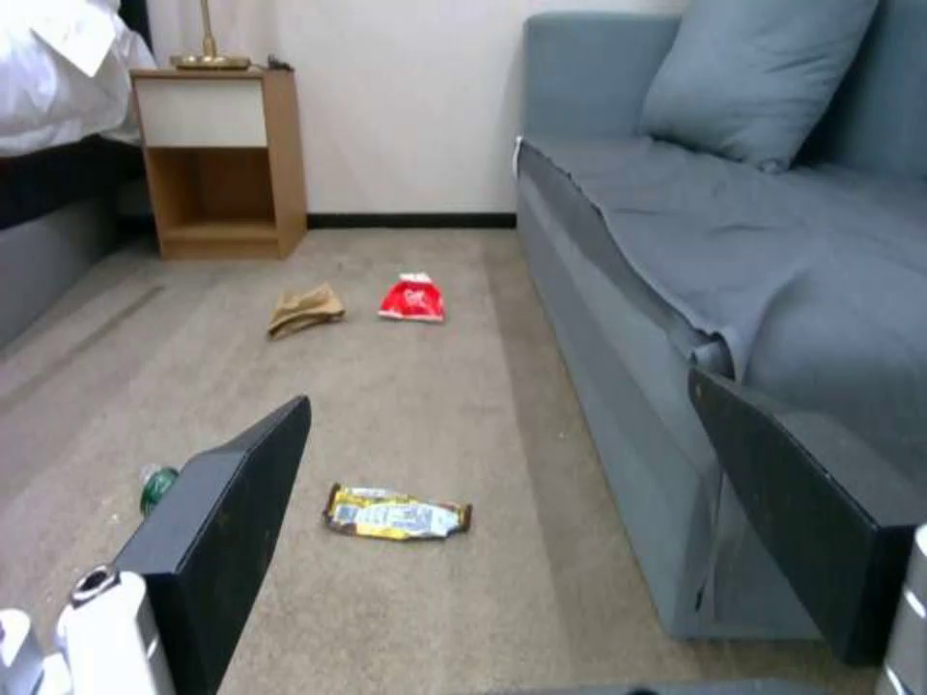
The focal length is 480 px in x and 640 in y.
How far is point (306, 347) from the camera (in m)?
1.079
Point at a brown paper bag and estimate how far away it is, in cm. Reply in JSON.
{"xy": [306, 308], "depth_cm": 114.7}
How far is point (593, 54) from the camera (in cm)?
155.0
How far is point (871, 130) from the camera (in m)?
0.986
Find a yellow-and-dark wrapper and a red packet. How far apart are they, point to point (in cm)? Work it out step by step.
Yellow-and-dark wrapper: pixel (397, 513), depth: about 67.0 cm
Red packet: pixel (413, 295), depth: about 120.3 cm
Gap in the image plane: about 27.0 cm
Depth gap = 120.3 - 67.0 = 53.3 cm
Straight-line distance = sqrt(gap in the image plane^2 + depth gap^2) = sqrt(27.0^2 + 53.3^2) = 59.7 cm
